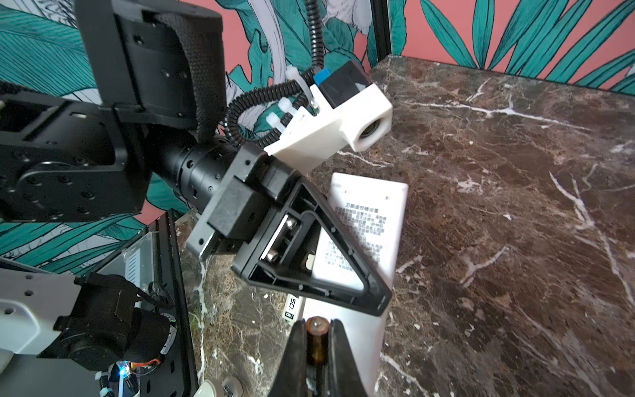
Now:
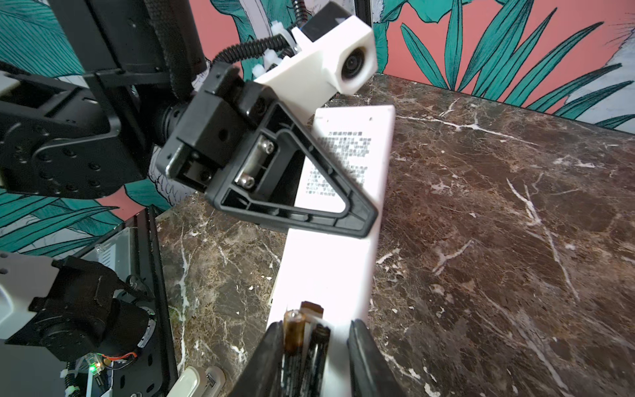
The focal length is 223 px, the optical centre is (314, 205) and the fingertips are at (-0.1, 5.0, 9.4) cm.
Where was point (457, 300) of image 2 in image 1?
[490, 317]
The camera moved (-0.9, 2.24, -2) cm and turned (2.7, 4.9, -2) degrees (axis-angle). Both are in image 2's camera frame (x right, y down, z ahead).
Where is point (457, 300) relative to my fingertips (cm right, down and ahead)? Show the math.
Match in image 1: (490, 317)
Lens distortion: small
With the camera's turn undone = (490, 317) rotated by (-2.7, -4.9, 2) degrees = (461, 329)
Disparity in y = 329 − 300 = 29 px
Pixels from centre = 329 − 205 = 124 px
Depth = (focal length × move down − pixels from centre × move ahead) / disparity = (223 × 2.24 − 124 × (-2)) / 29 = (499.52 − (-248)) / 29 = 747.52 / 29 = 25.8 cm
Right of the camera ≈ 16.6 cm
Down from the camera ≈ 10.3 cm
From the fingertips = (right, down, depth) − fingertips = (16.6, 10.3, 25.8) − (-0.1, 5.0, 9.4) = (16.7, 5.3, 16.4) cm
Between the fingers? no
